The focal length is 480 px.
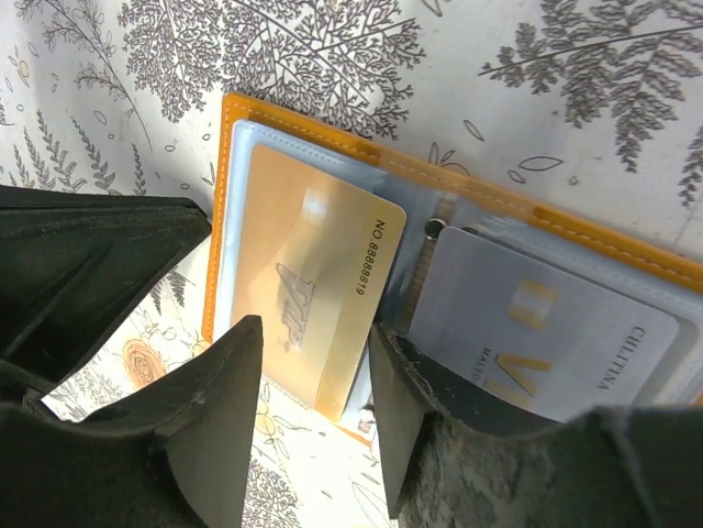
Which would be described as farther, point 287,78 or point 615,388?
point 287,78

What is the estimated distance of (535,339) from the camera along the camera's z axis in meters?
0.118

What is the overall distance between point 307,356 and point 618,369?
9.3cm

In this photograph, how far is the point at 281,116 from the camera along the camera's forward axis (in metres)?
0.148

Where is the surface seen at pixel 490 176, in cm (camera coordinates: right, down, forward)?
(3.5, -2.2, 12.3)

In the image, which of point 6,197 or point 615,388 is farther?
point 6,197

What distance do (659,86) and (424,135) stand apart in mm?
51

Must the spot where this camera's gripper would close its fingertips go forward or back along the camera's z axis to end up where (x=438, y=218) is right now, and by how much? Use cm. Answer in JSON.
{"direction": "back", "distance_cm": 2.0}

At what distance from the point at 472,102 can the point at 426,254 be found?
4.0 centimetres

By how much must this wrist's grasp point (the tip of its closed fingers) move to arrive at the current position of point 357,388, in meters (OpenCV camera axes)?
(0.013, 0.022, 0.011)

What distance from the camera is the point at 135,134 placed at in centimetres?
18.7

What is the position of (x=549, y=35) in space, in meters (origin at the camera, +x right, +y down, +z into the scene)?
(0.043, -0.050, 0.108)

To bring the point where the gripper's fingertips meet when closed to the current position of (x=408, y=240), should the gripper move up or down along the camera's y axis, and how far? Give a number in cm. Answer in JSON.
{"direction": "up", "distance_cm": 2.7}

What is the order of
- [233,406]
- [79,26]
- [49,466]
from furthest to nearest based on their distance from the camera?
[79,26], [233,406], [49,466]

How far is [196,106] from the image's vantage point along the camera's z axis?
16.6 centimetres

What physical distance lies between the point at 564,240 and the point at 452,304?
0.100ft

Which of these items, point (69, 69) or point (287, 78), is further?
point (69, 69)

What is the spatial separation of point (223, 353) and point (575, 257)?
0.083m

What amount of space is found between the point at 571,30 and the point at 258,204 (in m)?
0.098

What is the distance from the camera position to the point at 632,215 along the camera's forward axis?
11.1 centimetres

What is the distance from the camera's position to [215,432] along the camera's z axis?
3.16 inches

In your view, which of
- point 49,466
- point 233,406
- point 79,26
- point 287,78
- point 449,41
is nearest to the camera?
point 49,466

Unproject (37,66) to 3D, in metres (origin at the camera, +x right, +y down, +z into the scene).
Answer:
(-0.144, -0.090, 0.207)

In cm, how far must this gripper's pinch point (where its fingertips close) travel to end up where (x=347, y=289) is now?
1.6

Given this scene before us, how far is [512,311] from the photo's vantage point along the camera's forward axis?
0.119m

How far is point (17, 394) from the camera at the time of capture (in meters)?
0.151

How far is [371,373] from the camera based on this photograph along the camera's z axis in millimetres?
142
